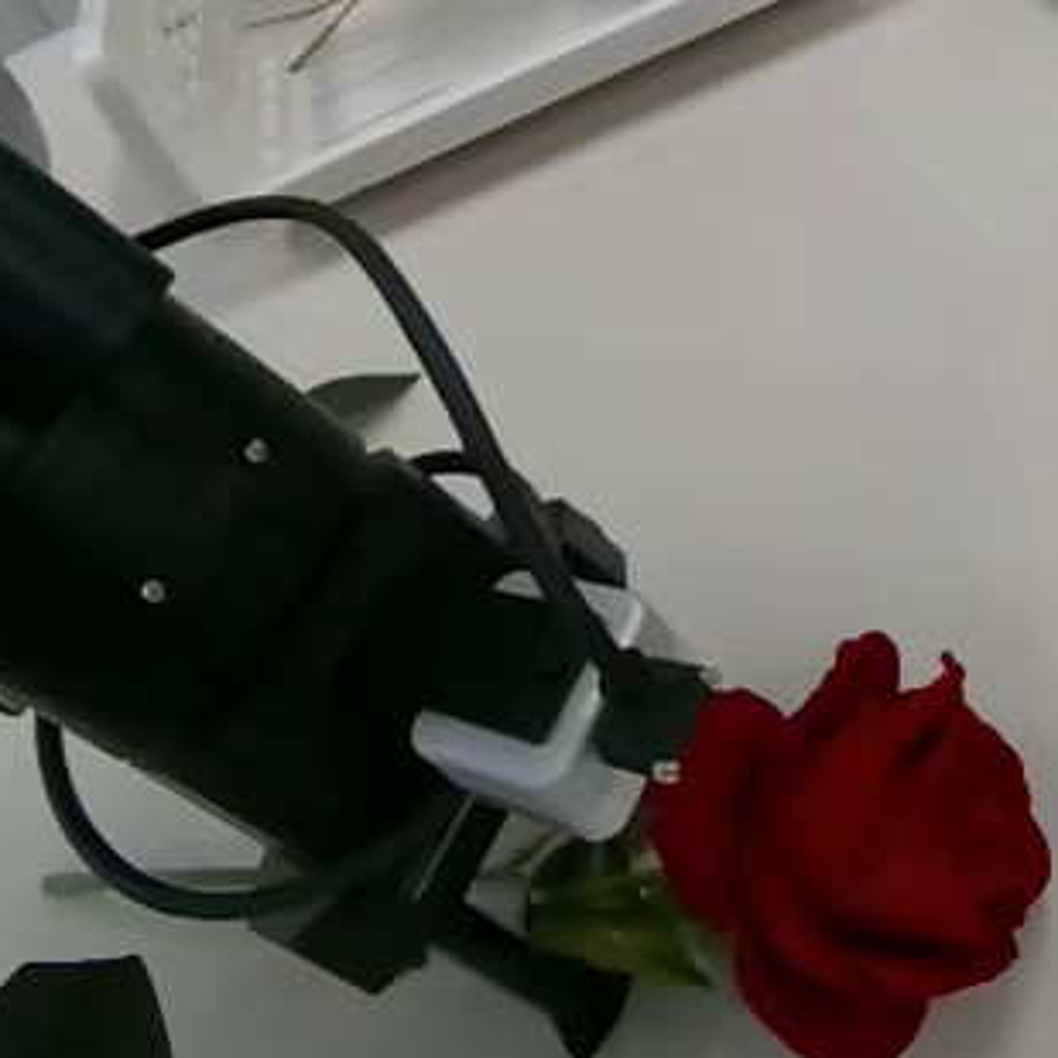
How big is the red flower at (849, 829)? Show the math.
True span ≈ 7.3 cm
Endpoints: (767, 703), (953, 987)
Apparent span = √((953 - 767)² + (987 - 703)²) = 339 px
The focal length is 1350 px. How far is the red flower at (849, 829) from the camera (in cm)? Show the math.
Depth = focal length × true span / apparent span = 1350 × 7.3 / 339 = 29.1 cm
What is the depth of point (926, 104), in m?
0.557
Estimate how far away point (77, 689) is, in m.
0.262
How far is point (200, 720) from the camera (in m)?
0.270
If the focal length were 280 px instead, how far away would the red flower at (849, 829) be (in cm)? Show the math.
Depth = focal length × true span / apparent span = 280 × 7.3 / 339 = 6.0 cm
